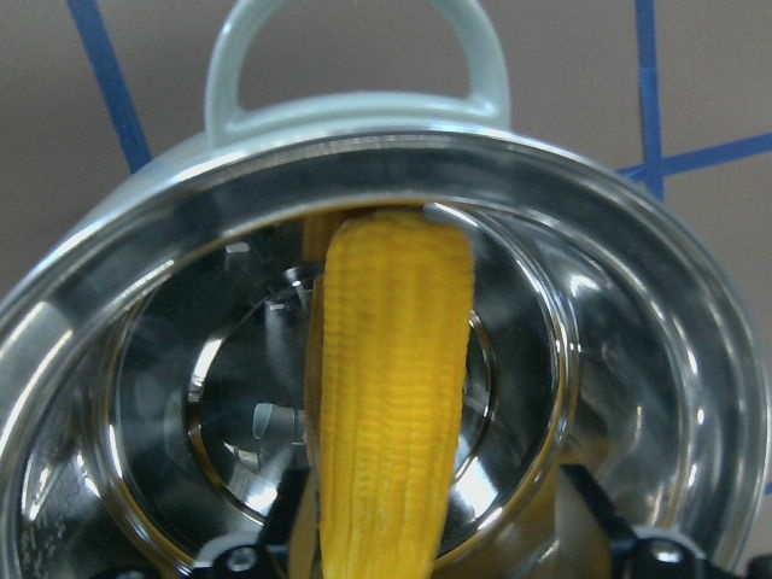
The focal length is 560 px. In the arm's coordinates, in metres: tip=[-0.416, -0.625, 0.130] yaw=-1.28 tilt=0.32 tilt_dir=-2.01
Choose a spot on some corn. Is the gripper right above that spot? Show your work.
Corn: pixel (398, 272)
Going straight down, the gripper lands at: (416, 459)
Error right in the image ≈ -0.004 m
Error up in the image ≈ 0.061 m
Image right, in the arm's axes = (cos(yaw), sin(yaw)) = (cos(-1.28), sin(-1.28)) = (0.287, -0.958)
Image up, in the arm's axes = (-sin(yaw), cos(yaw)) = (0.958, 0.287)
Move = error right * image right + error up * image up = -0.004 * (0.287, -0.958) + 0.061 * (0.958, 0.287) = (0.057, 0.021) m
New position = tip + move = (-0.416, -0.625) + (0.057, 0.021) = (-0.359, -0.604) m
Length of the move = sqrt(0.057^2 + 0.021^2) = 0.061 m
Lined up (within 0.02 m)? 0.061 >= 0.02, so no
